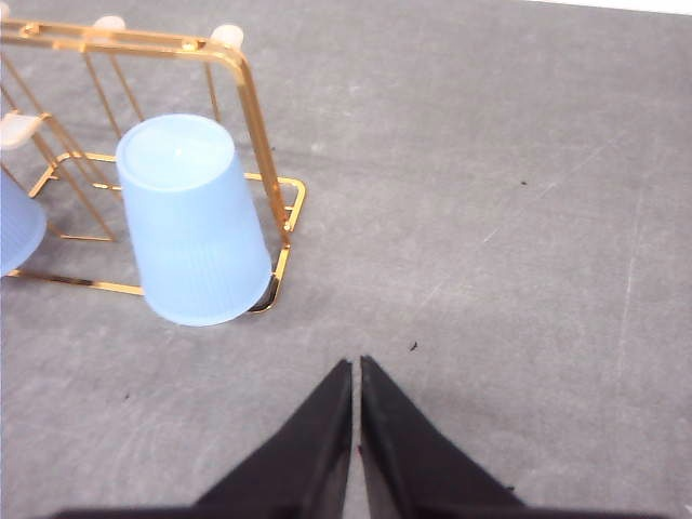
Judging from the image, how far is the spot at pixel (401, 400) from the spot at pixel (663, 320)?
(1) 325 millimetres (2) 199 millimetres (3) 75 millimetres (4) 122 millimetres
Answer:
(1) 325 millimetres
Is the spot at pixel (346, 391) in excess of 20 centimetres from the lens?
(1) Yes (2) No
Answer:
(2) No
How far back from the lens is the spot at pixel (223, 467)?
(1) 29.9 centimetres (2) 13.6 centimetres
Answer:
(1) 29.9 centimetres
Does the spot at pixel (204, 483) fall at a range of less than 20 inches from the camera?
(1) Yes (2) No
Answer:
(1) Yes
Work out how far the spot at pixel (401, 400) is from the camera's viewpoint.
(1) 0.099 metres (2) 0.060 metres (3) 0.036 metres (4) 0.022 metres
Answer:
(1) 0.099 metres
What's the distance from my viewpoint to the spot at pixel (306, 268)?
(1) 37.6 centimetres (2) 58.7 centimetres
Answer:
(1) 37.6 centimetres
